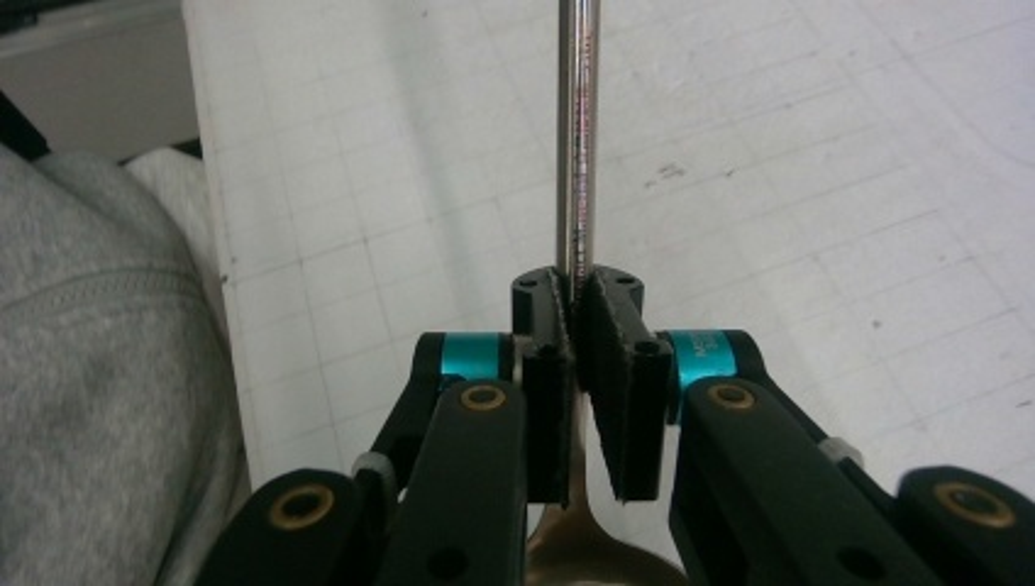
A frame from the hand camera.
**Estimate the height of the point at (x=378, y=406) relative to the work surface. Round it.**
0 cm

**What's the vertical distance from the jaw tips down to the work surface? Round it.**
6 cm

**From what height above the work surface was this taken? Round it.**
16 cm

